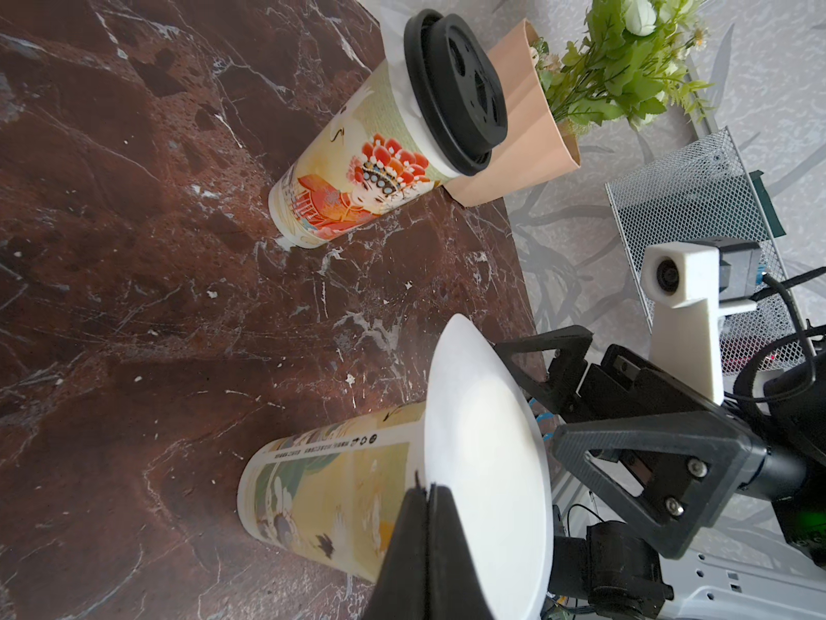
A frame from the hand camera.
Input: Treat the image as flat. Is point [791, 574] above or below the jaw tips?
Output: Below.
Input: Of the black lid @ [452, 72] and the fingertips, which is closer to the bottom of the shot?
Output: The fingertips.
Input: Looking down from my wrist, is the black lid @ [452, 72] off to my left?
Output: No.
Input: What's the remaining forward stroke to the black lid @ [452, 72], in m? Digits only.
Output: 0.15
